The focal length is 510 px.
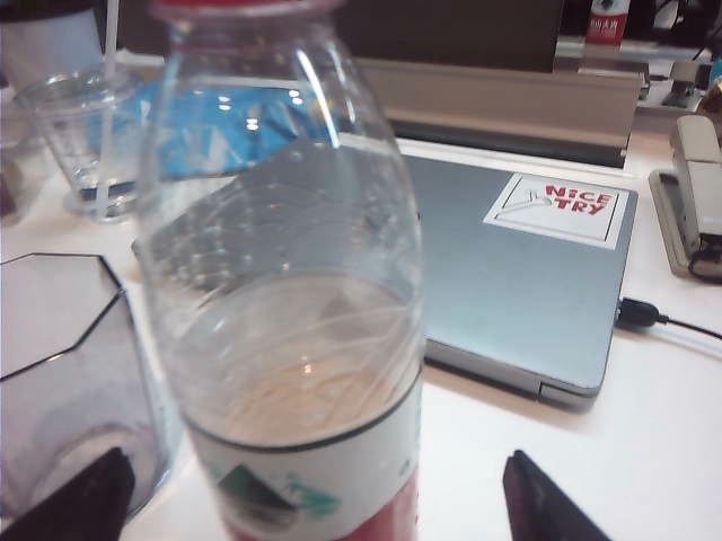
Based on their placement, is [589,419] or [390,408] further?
[589,419]

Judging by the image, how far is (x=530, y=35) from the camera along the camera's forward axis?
567 mm

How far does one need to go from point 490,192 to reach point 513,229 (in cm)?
5.8

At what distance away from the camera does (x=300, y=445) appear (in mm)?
108

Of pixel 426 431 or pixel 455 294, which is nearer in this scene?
pixel 426 431

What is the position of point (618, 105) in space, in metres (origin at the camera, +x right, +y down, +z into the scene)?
(0.261, -0.170, 0.535)

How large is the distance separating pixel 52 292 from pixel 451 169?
331 mm

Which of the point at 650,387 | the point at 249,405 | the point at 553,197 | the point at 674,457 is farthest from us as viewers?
the point at 553,197

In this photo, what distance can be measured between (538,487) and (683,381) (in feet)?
0.771

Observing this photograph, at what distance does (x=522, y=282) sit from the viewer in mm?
318

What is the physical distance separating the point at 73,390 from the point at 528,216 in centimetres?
31.1

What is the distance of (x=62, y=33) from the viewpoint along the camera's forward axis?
591 mm

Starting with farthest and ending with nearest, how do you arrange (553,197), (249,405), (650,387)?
(553,197) > (650,387) > (249,405)

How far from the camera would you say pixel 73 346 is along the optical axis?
172 mm

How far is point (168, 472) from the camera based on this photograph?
24.7 cm

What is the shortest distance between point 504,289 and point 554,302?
0.096 ft

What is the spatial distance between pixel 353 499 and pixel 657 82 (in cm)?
76.2

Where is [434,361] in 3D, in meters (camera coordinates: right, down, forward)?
(0.039, 0.054, 0.298)

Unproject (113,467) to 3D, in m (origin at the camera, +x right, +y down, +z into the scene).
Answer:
(-0.045, 0.035, 0.092)

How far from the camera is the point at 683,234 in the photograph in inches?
14.77

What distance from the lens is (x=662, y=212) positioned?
0.411 m

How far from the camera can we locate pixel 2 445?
0.175 metres

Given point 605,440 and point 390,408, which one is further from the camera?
point 605,440
